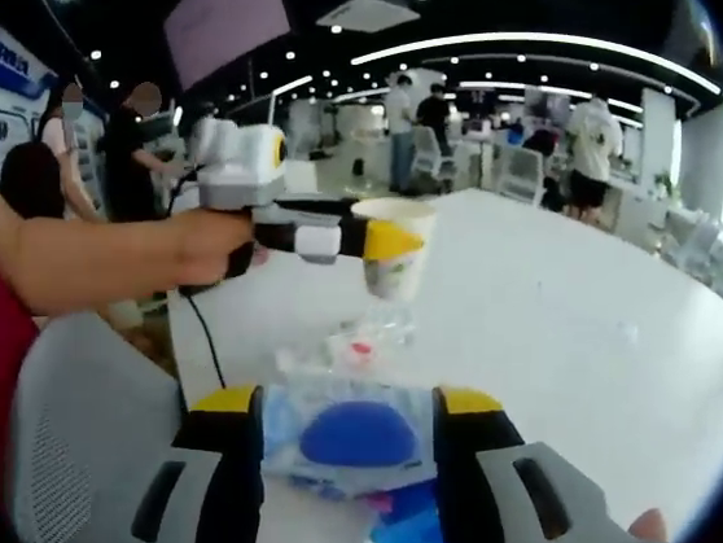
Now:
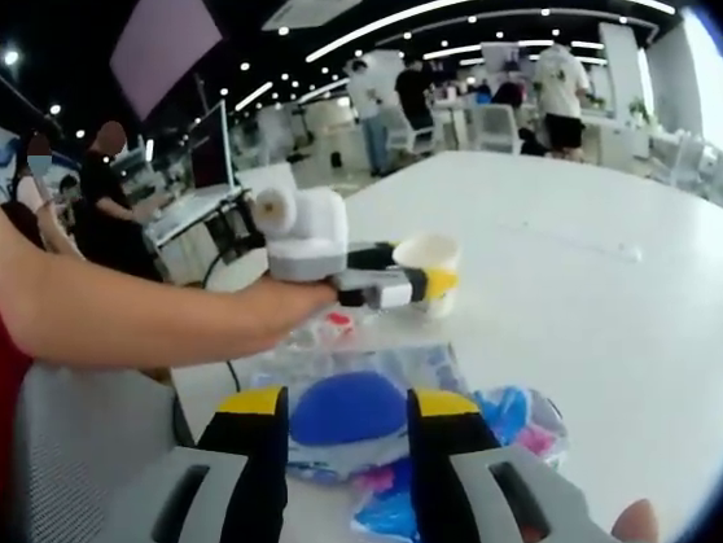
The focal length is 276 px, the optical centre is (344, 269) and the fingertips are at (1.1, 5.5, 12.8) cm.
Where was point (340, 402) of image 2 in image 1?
[352, 427]
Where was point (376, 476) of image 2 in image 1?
[380, 500]
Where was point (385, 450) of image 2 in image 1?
[390, 477]
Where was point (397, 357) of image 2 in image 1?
[410, 396]
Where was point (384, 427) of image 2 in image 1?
[390, 457]
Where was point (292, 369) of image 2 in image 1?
[309, 387]
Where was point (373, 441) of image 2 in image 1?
[380, 468]
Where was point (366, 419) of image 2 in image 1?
[374, 447]
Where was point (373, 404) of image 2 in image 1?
[383, 435]
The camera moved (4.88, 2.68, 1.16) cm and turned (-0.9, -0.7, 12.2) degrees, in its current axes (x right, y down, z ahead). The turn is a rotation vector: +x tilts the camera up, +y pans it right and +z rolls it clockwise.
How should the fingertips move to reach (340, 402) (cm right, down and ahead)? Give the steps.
Match in image 1: (352, 427)
Lens distortion: too large to triangulate
Estimated depth ≈ 23.1 cm
Right of the camera ≈ -0.4 cm
Down from the camera ≈ 12.2 cm
From the fingertips = (right, down, depth) - fingertips = (-0.4, 12.2, 23.1) - (1.1, 5.5, 12.8) = (-1.5, 6.7, 10.3) cm
Would the fingertips close on that exact spot? no
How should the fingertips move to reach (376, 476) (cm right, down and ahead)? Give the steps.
Match in image 1: (380, 500)
Lens distortion: too large to triangulate
Estimated depth ≈ 16.5 cm
Right of the camera ≈ 2.4 cm
Down from the camera ≈ 15.7 cm
From the fingertips = (right, down, depth) - fingertips = (2.4, 15.7, 16.5) - (1.1, 5.5, 12.8) = (1.3, 10.2, 3.7) cm
Would the fingertips close on that exact spot? no
